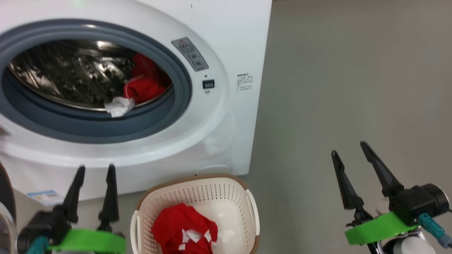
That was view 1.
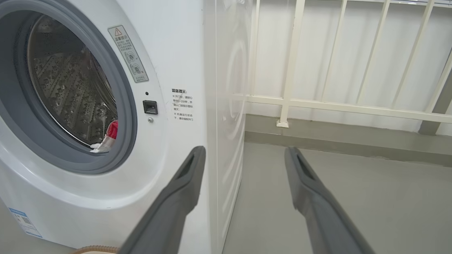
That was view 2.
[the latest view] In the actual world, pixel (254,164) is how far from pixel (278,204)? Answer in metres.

The distance from pixel (254,164) to pixel (278,204) is 0.279 m.

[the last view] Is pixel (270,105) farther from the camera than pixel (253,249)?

yep

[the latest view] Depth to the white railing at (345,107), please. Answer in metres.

The camera sees the white railing at (345,107) at a depth of 1.156 m.

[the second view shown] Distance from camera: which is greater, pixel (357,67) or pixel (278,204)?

As for pixel (357,67) and pixel (278,204), the farther away is pixel (357,67).

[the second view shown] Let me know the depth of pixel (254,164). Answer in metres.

In camera coordinates, pixel (254,164) has a depth of 1.015 m.

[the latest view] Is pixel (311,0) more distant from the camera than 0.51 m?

yep

